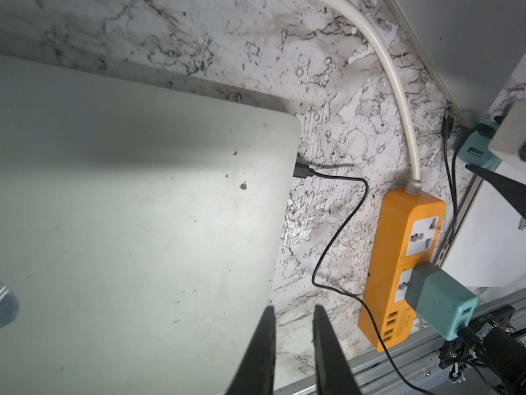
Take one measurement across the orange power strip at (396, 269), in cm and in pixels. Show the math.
True span: about 12.8 cm
Opposite edges: (379, 329), (417, 196)
Apparent span = sqrt((417 - 379)^2 + (329 - 196)^2) = 138 px
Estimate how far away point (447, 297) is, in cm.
20.0
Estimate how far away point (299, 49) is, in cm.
15.3
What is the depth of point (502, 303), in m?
0.444
